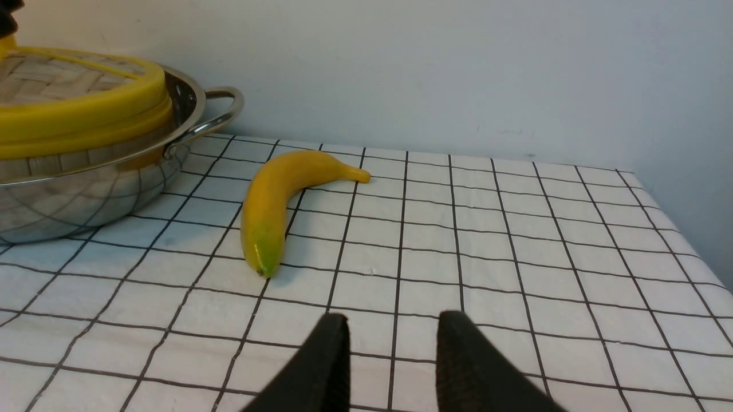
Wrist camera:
The point at (159, 43) appears at a camera distance of 54.7 cm.
The point at (47, 373) appears at a camera distance of 30.1 cm.
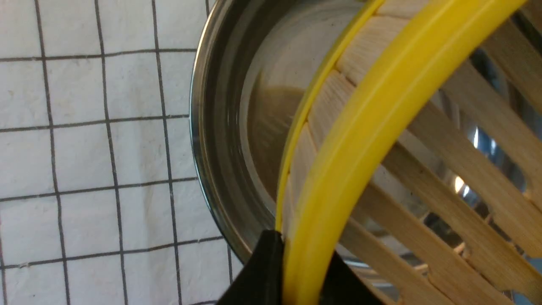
The point at (62, 182) appears at a camera distance of 27.8 cm.
The point at (348, 140) appears at a camera distance of 6.8 cm.
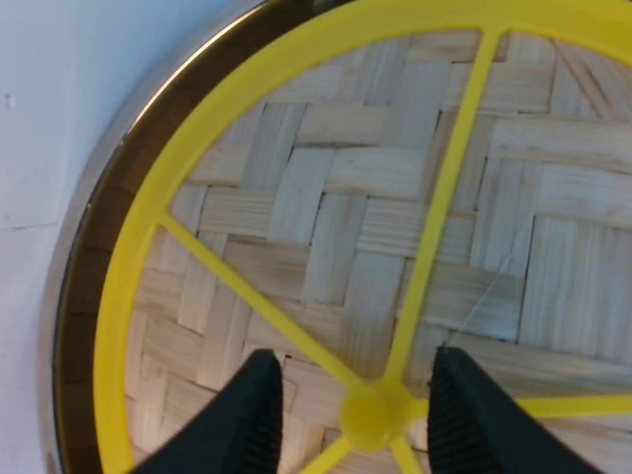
The point at (271, 168) appears at a camera distance of 18.1 cm.
The point at (598, 72) appears at a camera distance of 14.7 cm.
